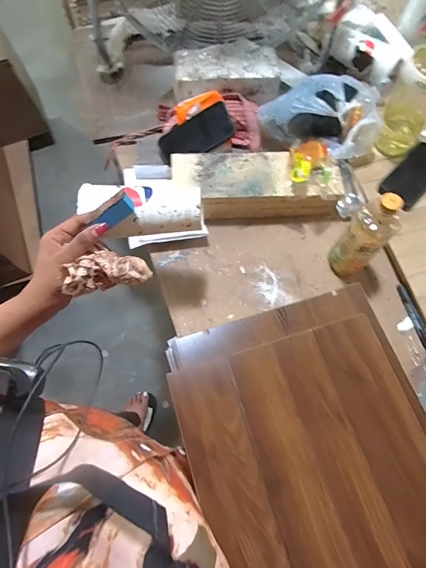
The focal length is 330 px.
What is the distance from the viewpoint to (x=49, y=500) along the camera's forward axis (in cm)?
19.9

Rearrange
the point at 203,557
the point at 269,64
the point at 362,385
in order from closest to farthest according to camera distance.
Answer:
the point at 203,557 < the point at 362,385 < the point at 269,64

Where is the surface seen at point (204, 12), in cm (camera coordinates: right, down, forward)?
(-2.0, -66.7, 81.3)

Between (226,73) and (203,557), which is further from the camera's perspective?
(226,73)

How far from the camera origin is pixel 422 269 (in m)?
0.651

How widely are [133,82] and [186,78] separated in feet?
0.767

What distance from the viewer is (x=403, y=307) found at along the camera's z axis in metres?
0.656

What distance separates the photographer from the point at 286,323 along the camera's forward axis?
51.7 centimetres

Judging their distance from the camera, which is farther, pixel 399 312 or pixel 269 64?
pixel 269 64

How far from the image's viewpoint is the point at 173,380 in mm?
479

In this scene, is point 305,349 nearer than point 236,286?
Yes

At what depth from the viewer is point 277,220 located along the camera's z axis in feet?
2.335

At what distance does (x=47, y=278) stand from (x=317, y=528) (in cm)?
46.0

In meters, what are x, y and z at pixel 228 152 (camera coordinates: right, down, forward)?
(0.033, -0.274, 0.687)

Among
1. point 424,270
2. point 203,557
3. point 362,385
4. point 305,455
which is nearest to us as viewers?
point 203,557

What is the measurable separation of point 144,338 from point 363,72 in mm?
1247

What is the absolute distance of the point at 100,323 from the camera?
1.530 m

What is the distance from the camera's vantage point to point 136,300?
60.71 inches

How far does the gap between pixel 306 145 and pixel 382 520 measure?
0.625 metres

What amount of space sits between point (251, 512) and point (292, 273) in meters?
0.428

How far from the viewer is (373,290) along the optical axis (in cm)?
66.7

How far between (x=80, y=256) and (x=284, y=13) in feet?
2.959

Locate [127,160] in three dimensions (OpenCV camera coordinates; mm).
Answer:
(-196, -281, 755)
